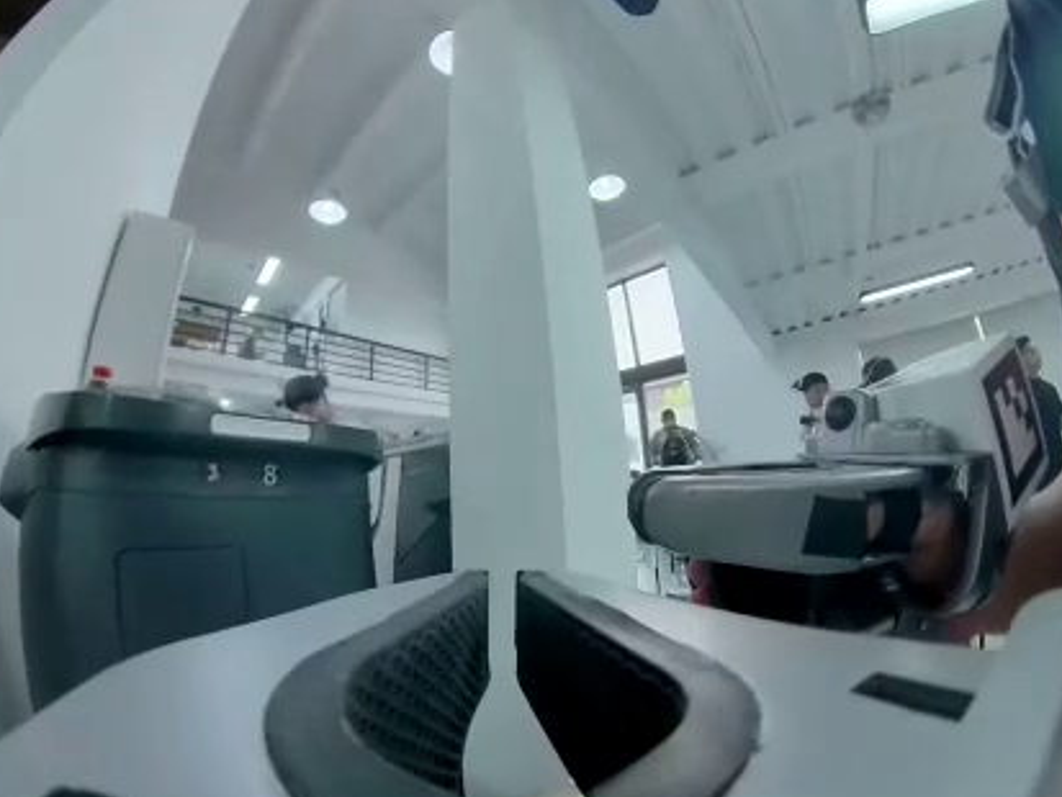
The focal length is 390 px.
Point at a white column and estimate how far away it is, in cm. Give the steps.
Location: (520, 317)
Endpoints: (452, 401), (619, 391)
Size in the image = √((619 − 452)² + (401 − 391)²) = 167 px
Actual size ≈ 30.1 cm
Distance = focal length × actual size ÷ size in the image = 390 × 30.1 ÷ 167 = 70.3 cm
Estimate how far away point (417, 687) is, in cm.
6.9
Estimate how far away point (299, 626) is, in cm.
6.7
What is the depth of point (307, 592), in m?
0.492
